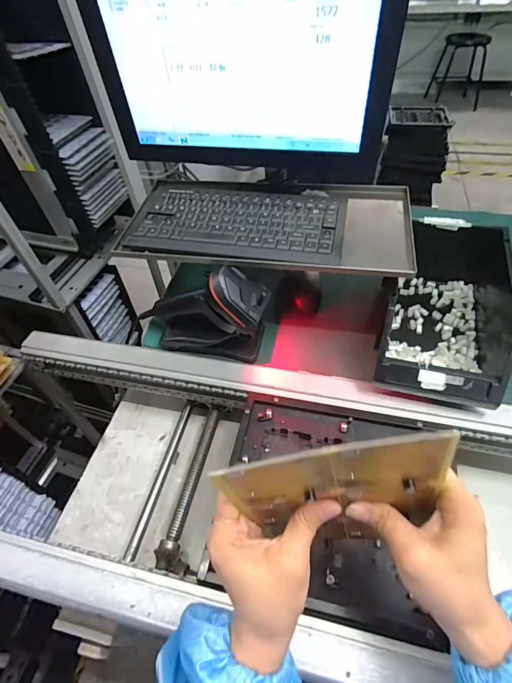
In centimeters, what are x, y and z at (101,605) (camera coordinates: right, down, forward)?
(-15.7, 26.8, 38.0)

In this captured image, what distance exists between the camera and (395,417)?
49.8 centimetres

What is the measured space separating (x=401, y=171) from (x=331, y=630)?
176.5 centimetres

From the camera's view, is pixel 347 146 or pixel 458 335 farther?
pixel 458 335

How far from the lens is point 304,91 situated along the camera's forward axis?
432 millimetres

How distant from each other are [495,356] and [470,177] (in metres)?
1.944

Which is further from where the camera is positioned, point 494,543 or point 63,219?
point 63,219

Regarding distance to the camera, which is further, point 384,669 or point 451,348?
point 451,348

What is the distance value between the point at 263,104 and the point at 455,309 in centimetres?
40.6

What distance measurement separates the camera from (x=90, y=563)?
1.344ft

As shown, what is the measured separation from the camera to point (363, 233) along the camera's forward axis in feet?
1.668

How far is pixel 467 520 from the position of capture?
0.837 ft

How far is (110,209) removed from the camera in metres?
0.757

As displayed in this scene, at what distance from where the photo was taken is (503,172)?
79.65 inches

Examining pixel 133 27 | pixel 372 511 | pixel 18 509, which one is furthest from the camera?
pixel 18 509

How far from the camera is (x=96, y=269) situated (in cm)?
78.8

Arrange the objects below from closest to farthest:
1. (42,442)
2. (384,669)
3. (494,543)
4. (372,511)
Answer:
(372,511)
(384,669)
(494,543)
(42,442)

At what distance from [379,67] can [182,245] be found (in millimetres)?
302

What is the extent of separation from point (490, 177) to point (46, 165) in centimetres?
217.7

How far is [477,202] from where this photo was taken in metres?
1.946

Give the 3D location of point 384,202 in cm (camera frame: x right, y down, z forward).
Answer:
(18.9, -20.4, 54.9)

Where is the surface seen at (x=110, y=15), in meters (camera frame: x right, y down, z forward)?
(-0.159, -0.356, 0.410)

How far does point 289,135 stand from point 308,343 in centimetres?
28.6
